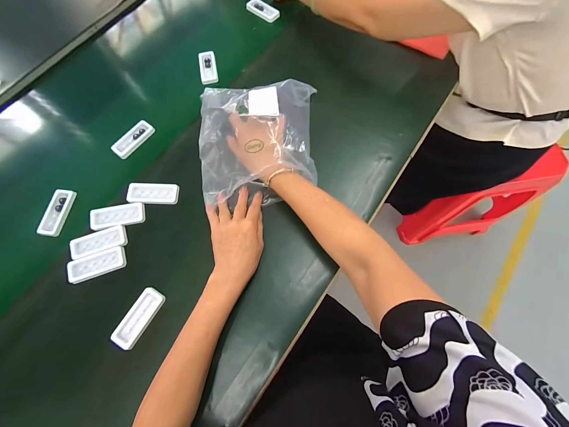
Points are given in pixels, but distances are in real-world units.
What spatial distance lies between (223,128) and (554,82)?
61.0 cm

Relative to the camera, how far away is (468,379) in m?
0.183

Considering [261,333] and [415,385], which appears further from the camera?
[261,333]

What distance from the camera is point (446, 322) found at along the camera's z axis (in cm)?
22.3

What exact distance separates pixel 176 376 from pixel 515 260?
55.09 inches

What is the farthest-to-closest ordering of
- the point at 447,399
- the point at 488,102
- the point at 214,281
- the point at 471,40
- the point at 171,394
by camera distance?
1. the point at 488,102
2. the point at 471,40
3. the point at 214,281
4. the point at 171,394
5. the point at 447,399

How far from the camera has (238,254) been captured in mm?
381

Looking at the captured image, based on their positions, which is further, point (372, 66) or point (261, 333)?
point (372, 66)

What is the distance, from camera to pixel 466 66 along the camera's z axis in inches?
20.94

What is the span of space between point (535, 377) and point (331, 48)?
0.687 m

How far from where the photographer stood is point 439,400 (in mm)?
187

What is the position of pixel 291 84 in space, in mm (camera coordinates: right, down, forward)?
(14, -244, 497)

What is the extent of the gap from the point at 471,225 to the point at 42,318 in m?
1.457

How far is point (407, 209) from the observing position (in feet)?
3.341

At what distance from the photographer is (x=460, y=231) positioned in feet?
3.971

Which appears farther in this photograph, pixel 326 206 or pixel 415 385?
pixel 326 206

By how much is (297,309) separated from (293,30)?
66.7cm

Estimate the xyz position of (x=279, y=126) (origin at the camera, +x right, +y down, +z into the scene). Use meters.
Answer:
(-0.008, -0.144, 0.434)

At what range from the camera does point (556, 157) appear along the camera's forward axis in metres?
0.784

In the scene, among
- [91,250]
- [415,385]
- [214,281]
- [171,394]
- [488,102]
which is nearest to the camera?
[415,385]

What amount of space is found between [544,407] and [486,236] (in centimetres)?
125.1

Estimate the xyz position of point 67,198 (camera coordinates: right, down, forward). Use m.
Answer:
(-0.406, -0.028, 0.492)

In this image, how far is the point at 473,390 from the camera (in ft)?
0.577
